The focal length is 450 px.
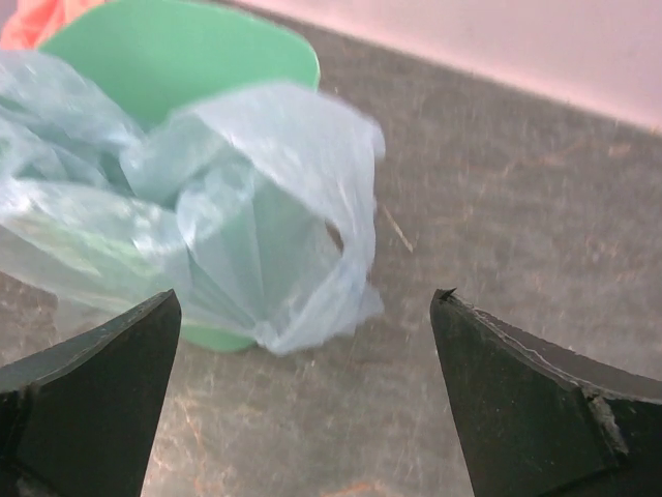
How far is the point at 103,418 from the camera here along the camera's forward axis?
92 millimetres

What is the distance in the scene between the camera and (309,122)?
0.212m

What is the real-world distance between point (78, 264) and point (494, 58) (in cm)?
66.2

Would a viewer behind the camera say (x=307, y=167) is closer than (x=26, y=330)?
Yes

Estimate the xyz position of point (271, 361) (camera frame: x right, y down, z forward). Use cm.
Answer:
(-6.3, 12.0, 47.0)

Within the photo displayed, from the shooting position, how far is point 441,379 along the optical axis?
0.470 meters

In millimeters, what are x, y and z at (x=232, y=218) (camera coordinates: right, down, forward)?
(-56, -17, 249)

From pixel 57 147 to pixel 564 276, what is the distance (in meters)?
0.524

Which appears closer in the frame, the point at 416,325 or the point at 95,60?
the point at 95,60

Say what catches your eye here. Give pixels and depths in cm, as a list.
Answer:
- bin (173,62): 38.6 cm

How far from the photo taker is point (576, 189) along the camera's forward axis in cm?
59.5

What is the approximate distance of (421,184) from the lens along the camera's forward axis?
1.933ft

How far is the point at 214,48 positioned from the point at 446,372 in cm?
33.7

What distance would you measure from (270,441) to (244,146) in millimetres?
330

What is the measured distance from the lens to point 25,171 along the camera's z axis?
25.2 centimetres

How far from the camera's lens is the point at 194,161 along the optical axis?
0.261m

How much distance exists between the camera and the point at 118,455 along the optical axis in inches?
3.88

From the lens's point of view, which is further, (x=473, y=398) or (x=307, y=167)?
(x=307, y=167)
